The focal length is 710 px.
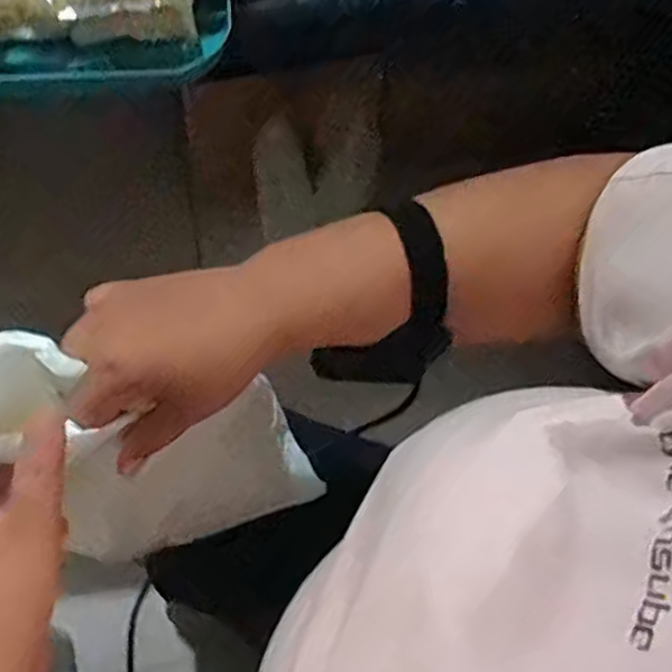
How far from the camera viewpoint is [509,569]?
29.2cm

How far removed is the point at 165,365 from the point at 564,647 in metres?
0.229

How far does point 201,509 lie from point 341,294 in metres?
0.205

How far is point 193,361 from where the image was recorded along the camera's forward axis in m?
0.380

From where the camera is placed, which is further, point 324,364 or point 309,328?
point 324,364

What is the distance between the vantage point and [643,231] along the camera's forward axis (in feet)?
1.085

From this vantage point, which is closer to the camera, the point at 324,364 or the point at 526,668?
the point at 526,668

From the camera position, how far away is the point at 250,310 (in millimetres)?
382

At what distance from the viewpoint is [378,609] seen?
1.103 feet

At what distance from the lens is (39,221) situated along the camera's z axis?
3.656 ft

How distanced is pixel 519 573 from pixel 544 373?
20.5 cm

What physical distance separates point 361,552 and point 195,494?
15.7 centimetres

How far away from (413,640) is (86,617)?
2.622ft

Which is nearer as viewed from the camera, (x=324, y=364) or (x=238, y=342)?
(x=238, y=342)

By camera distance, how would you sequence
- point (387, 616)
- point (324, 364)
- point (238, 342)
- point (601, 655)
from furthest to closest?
point (324, 364)
point (238, 342)
point (387, 616)
point (601, 655)

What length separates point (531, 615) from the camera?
0.868 ft

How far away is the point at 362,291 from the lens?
385mm

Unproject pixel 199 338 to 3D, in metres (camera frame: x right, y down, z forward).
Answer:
(-0.075, 0.001, 0.379)

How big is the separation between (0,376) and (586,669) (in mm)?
332

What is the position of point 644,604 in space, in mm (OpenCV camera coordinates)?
(93, 82, 228)

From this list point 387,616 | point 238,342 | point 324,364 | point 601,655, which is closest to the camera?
point 601,655

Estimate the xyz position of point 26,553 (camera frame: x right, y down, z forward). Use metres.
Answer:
(-0.135, 0.094, 0.302)

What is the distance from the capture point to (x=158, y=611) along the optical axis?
0.965 m
